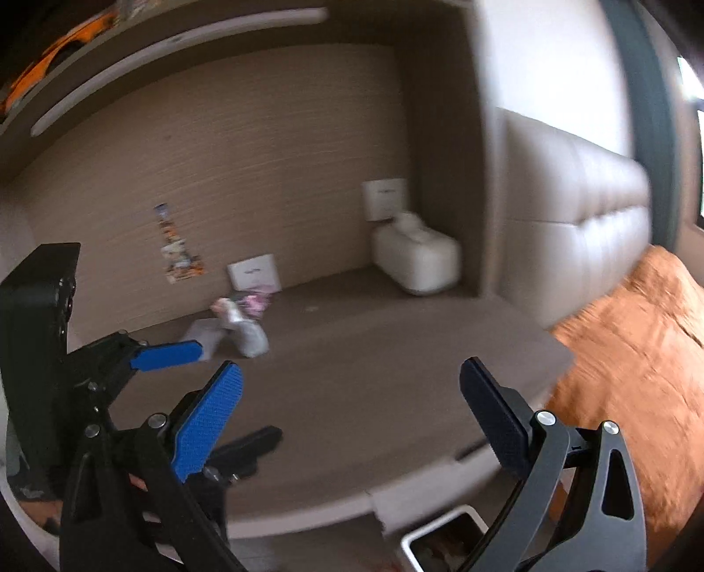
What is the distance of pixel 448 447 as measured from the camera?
0.220 metres

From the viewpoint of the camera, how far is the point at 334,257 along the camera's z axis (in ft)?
1.841

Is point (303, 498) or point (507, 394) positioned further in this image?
point (303, 498)

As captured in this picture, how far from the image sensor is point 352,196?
0.516 m

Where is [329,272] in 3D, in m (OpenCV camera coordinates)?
(-0.047, -0.034, 0.574)

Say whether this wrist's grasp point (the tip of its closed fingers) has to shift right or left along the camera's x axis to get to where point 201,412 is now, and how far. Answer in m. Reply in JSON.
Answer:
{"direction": "left", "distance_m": 0.052}

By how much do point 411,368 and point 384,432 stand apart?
0.320ft

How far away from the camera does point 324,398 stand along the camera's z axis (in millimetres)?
299

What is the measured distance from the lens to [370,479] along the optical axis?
0.665ft

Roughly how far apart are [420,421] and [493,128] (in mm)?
394

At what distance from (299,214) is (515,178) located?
0.485 metres

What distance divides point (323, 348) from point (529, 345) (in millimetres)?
299

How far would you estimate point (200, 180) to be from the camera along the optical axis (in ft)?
1.336

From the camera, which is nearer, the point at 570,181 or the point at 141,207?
the point at 141,207

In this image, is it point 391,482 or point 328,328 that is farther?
point 328,328

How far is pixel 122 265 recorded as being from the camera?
16.10 inches

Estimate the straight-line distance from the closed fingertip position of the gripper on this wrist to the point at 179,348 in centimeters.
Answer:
13.6

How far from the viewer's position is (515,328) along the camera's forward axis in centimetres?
35.3

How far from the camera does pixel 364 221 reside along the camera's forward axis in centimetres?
54.7

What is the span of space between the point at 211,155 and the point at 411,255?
0.397m

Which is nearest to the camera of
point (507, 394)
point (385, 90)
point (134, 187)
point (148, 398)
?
point (507, 394)

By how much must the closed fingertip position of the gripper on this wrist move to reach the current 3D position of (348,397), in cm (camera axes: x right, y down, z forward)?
(-0.4, 9.0, 16.7)

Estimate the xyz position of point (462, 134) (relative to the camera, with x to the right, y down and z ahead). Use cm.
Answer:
(17.5, -24.2, 34.8)

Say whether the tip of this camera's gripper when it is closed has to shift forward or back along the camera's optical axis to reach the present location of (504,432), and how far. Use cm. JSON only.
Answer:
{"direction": "back", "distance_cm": 6.2}

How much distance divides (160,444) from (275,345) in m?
0.352

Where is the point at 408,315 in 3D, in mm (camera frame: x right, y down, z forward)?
(90, 43, 420)

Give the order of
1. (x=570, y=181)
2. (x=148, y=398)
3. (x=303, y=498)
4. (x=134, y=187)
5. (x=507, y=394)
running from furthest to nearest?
(x=570, y=181), (x=134, y=187), (x=148, y=398), (x=303, y=498), (x=507, y=394)
